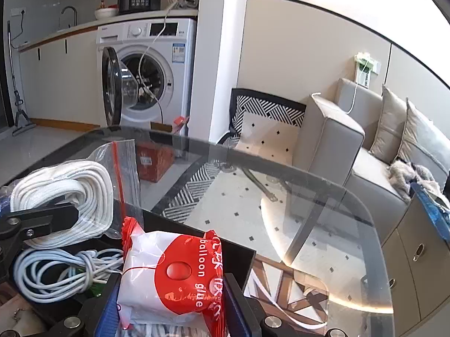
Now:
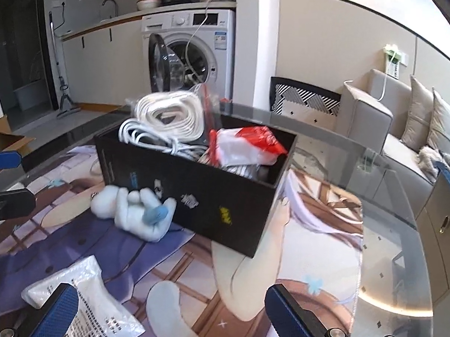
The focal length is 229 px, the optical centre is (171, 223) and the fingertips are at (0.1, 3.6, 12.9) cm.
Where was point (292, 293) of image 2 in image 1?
out of view
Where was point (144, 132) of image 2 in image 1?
[48, 262]
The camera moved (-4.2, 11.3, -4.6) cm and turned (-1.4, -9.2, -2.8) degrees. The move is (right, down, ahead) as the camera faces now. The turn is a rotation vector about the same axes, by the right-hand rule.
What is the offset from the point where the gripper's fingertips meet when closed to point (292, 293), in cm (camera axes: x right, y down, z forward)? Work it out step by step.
Same point in image 1: out of view, so can't triangulate
Depth by eye: about 15.6 cm
Right of the camera: about 9.5 cm
Down from the camera: about 5.5 cm
Offset = (right, down, depth) - fingertips = (9.5, 5.5, 15.6) - (0.1, 3.6, 12.9) = (9.4, 1.9, 2.7) cm
If I closed now, would that point be between the fingertips? no
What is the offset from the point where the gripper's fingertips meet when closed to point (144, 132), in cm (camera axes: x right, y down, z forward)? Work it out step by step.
Same point in image 1: (48, 262)
Lens distortion: too large to triangulate
Depth by eye: about 21.1 cm
Right of the camera: about -2.7 cm
Down from the camera: about -8.9 cm
Offset = (right, down, depth) - fingertips = (-2.7, -8.9, 21.1) - (0.1, 3.6, 12.9) = (-2.8, -12.5, 8.2) cm
If I closed now, would that point be between the fingertips? no
